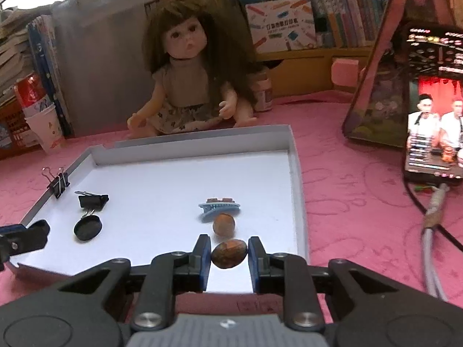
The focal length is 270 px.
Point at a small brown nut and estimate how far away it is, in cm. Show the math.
Location: (224, 224)
Opposite edges: (221, 237), (226, 213)
Size in pixels = sqrt((226 - 221)^2 + (237 - 213)^2) = 25 px
True size ≈ 2.1 cm
Distance = focal length * true size / size in pixels = 270 * 2.1 / 25 = 22.7 cm
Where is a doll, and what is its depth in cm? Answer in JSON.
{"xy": [198, 61], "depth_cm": 39.8}
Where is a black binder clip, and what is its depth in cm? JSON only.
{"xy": [58, 182], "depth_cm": 31.3}
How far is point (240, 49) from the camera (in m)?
0.401
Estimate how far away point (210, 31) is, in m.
0.378
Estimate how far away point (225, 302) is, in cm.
15.9
